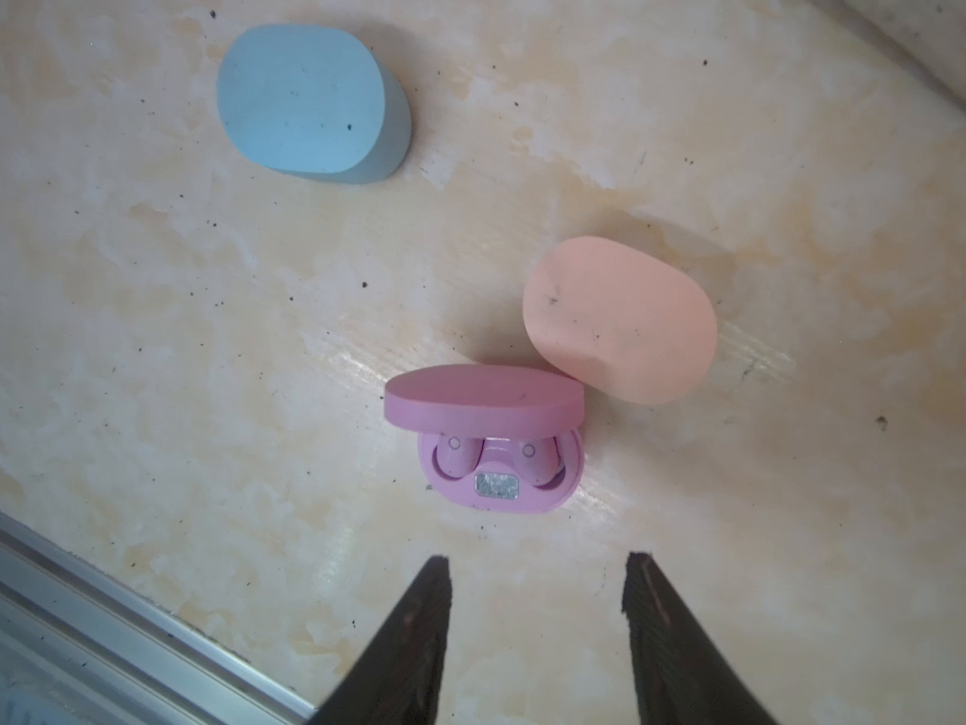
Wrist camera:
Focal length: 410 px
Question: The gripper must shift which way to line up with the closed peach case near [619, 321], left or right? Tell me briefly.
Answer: My answer: right.

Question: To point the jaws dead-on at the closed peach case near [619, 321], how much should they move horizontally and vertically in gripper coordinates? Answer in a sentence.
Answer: You'd move 2.4 centimetres right and 4.1 centimetres up.

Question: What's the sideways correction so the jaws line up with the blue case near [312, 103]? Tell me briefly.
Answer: 7.1 centimetres left.

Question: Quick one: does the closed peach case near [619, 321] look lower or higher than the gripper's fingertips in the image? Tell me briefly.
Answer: The closed peach case near [619, 321] is higher in the image.

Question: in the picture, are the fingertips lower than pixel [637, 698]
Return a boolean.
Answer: False.

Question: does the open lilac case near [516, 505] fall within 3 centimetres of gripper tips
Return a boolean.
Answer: False

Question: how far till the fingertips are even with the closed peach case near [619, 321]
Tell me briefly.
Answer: Roughly 4.8 centimetres ahead of the tips.

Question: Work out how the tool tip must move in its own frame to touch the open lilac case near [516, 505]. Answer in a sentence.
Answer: Move the gripper 0.7 centimetres left, 2.2 centimetres down and 4.3 centimetres forward.

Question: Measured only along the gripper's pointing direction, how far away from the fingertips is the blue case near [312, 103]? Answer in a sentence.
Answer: It's 8.3 centimetres.

